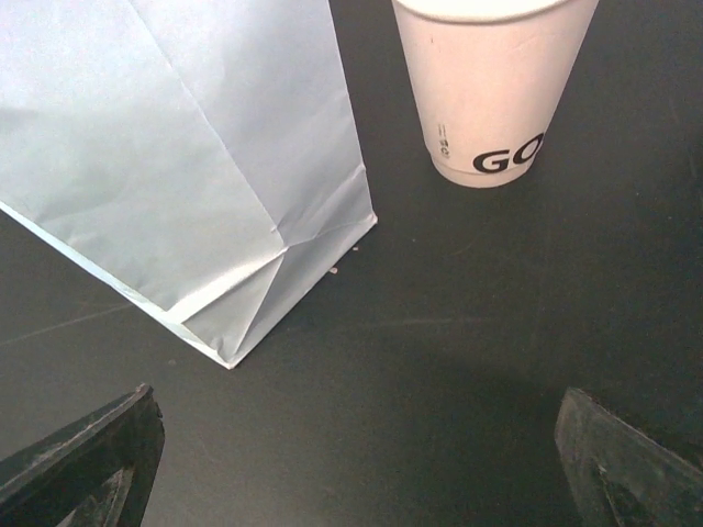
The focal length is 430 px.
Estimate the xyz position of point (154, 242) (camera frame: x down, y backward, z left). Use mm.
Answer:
(-8, -143, 65)

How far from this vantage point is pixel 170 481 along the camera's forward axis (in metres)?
0.199

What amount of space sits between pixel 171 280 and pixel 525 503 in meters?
0.161

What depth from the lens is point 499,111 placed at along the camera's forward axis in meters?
0.186

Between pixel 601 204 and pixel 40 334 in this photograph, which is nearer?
pixel 601 204

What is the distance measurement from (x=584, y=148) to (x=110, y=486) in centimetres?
26.1

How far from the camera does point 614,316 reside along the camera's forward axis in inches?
7.55

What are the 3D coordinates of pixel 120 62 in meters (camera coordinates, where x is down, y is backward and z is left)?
(-0.049, -0.103, 0.055)

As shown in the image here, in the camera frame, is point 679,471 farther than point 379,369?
No

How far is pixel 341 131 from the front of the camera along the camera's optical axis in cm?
17.5

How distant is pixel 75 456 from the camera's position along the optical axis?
6.8 centimetres

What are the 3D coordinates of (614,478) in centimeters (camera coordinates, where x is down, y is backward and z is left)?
(3.8, -7.5, -4.7)

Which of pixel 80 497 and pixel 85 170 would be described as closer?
pixel 80 497

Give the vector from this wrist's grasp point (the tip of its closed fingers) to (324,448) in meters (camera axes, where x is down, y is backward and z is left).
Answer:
(0.049, -0.096, 0.013)

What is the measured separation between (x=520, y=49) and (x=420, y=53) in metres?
0.040

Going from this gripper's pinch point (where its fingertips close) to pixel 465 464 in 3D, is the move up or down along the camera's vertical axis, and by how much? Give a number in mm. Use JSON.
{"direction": "down", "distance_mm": 49}

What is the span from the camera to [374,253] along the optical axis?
236 millimetres

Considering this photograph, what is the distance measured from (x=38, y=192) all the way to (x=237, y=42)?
6.7 centimetres

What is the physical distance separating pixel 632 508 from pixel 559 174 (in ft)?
0.636

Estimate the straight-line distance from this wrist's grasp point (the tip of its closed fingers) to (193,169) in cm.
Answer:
8.9

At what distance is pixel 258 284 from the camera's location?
7.49 inches

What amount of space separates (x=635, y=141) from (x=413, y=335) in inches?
6.48

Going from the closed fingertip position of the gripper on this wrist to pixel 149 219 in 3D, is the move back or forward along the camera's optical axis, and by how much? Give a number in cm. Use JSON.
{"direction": "forward", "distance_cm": 4.0}

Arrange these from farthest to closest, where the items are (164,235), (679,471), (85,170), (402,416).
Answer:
(402,416) > (164,235) > (85,170) > (679,471)

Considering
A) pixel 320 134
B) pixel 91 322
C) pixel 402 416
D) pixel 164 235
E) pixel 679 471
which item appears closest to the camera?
pixel 679 471

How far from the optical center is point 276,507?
18.4 centimetres

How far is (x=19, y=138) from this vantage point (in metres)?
0.100
